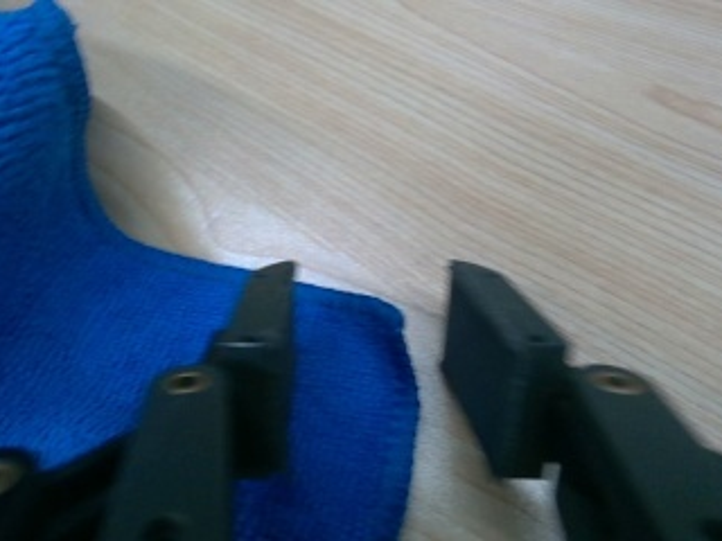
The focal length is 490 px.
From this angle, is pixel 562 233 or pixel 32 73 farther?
pixel 562 233

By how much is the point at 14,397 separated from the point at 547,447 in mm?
92

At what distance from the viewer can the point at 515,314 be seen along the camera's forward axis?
76mm

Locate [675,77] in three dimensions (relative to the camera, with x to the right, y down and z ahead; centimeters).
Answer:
(9.0, -5.6, 14.6)

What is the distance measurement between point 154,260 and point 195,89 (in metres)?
0.074

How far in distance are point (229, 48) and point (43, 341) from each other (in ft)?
0.378

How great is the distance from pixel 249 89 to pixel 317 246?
6.3 centimetres

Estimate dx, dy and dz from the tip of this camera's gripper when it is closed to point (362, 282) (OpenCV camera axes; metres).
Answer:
(-0.002, -0.003, 0.009)

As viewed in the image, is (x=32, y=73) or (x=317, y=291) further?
(x=317, y=291)

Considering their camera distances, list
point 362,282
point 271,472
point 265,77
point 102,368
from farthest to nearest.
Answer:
1. point 265,77
2. point 362,282
3. point 102,368
4. point 271,472

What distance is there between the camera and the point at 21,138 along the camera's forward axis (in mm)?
82

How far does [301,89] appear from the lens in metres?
0.152

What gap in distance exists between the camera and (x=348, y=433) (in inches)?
3.43

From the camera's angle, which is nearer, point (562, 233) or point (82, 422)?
point (82, 422)

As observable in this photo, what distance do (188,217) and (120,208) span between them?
0.83 inches

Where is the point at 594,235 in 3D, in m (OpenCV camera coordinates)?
(0.057, -0.009, 0.124)

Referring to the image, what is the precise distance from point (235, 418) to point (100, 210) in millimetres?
67

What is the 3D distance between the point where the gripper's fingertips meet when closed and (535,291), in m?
0.040

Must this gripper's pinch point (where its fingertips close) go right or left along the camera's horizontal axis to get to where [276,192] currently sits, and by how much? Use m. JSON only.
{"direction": "left", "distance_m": 0.025}

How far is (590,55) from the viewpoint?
152 millimetres

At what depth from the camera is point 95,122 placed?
0.151 metres

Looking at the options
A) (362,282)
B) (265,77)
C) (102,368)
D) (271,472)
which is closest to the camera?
(271,472)

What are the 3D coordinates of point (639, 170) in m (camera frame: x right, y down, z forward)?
(0.073, -0.026, 0.132)

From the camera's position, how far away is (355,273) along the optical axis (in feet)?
0.402

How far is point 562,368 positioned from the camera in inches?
2.78

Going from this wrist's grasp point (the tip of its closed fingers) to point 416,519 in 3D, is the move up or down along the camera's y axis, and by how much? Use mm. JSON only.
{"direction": "down", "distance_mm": 43}

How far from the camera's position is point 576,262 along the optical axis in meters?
0.121
